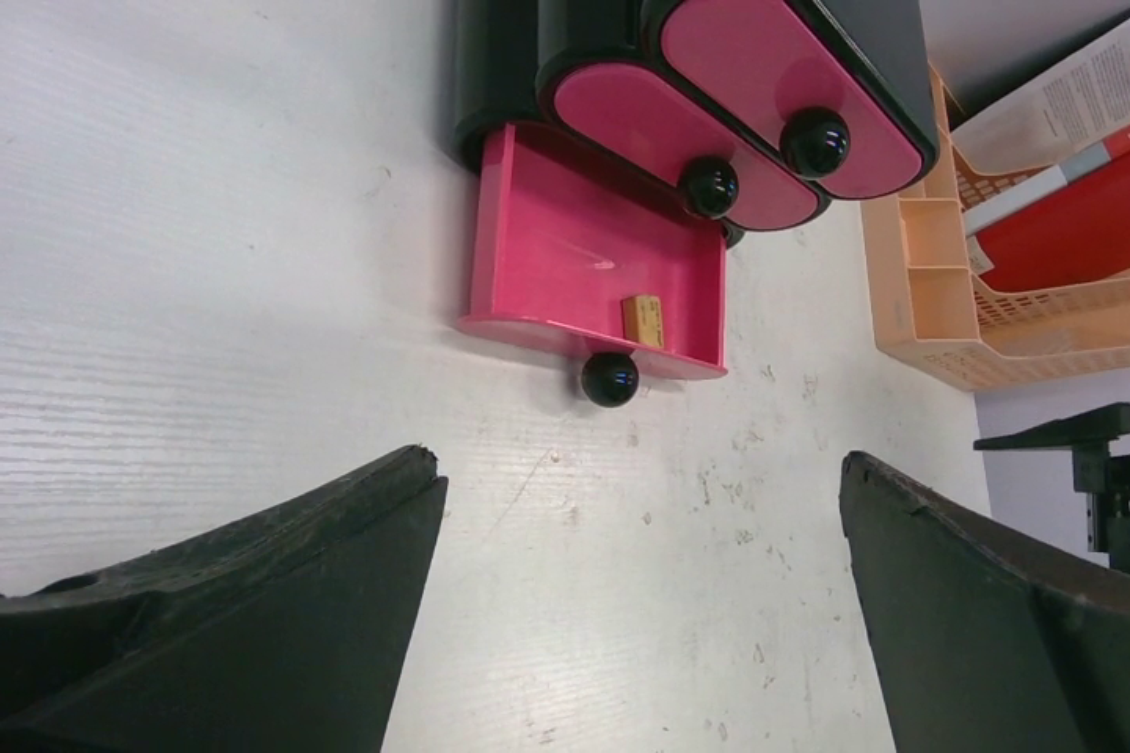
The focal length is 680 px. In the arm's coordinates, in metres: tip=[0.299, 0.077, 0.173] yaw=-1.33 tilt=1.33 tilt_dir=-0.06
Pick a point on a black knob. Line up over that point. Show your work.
Black knob: pixel (813, 140)
Spot straight below the gripper: (303, 513)
Offset right in the image ≈ 0.117 m
Offset up in the image ≈ 0.158 m
Image right, in the arm's axes = (cos(yaw), sin(yaw)) = (cos(-1.33), sin(-1.33)) = (0.238, -0.971)
Image up, in the arm's axes = (-sin(yaw), cos(yaw)) = (0.971, 0.238)
Move = offset right × image right + offset up × image up = 0.117 × (0.238, -0.971) + 0.158 × (0.971, 0.238) = (0.181, -0.076) m
Goal = tip + move = (0.299, 0.077) + (0.181, -0.076) = (0.480, 0.001) m
Length of the move = √(0.181² + (-0.076)²) = 0.196 m
Lined up before moving (within 0.02 m)? 0.196 ≥ 0.02, so no
